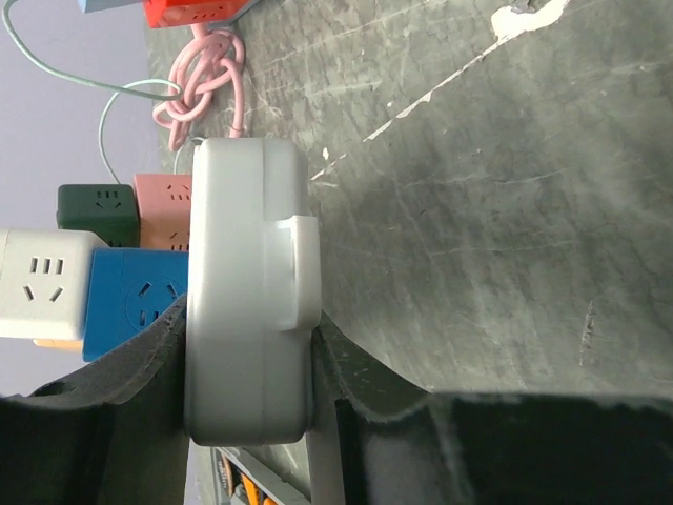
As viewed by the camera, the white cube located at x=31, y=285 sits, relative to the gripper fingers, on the left.
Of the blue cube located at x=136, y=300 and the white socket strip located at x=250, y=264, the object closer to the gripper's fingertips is the white socket strip.
